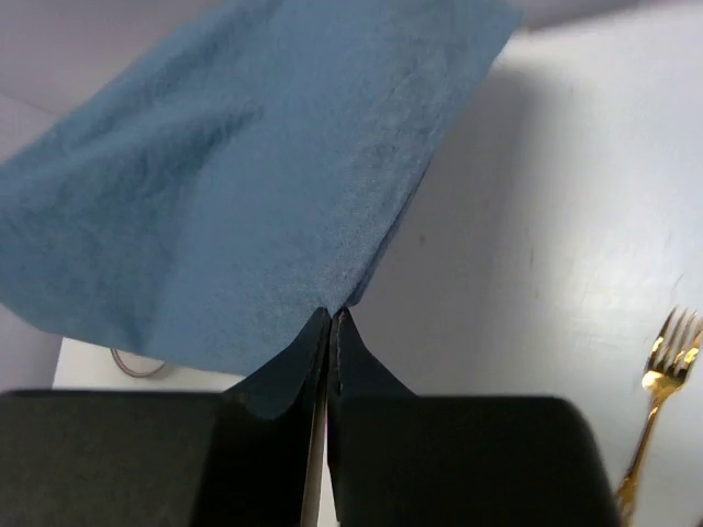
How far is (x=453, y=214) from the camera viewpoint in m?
0.452

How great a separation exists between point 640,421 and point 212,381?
491mm

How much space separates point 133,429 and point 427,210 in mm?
453

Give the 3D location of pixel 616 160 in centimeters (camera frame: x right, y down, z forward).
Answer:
(23.8, -9.8, 38.3)

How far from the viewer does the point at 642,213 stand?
36.5 centimetres

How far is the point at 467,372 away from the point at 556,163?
0.717ft

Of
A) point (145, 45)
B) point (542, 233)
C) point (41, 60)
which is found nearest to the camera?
point (542, 233)

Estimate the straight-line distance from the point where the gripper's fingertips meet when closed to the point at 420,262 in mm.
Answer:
321

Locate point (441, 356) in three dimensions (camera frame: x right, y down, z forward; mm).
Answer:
(89, 86, 429)

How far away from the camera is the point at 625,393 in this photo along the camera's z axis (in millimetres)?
346

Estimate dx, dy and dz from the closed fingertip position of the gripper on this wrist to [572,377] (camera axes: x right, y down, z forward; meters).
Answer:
(0.197, 0.076, 0.218)

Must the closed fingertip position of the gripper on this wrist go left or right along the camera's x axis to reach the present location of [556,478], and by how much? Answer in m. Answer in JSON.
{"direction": "right", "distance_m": 0.021}

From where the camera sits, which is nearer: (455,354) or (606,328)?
(606,328)

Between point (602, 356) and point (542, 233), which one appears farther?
point (542, 233)

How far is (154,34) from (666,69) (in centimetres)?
58.0

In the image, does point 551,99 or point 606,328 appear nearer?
point 606,328

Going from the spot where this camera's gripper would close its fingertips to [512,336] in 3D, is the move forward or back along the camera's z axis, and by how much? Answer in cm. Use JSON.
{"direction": "forward", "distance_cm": 24.9}

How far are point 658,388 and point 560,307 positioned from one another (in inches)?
3.69

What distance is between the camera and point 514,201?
1.386ft

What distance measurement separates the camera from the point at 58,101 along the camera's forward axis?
783 mm

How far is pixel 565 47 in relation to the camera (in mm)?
430

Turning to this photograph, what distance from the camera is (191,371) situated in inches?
24.18

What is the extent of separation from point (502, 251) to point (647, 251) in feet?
0.389

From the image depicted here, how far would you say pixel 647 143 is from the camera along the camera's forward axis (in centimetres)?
37.3

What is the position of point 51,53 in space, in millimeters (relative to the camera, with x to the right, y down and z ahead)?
(-446, -322, 631)

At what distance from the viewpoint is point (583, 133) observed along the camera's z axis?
40.2 cm

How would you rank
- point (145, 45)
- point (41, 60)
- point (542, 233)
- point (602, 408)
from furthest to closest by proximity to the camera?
point (41, 60) → point (145, 45) → point (542, 233) → point (602, 408)
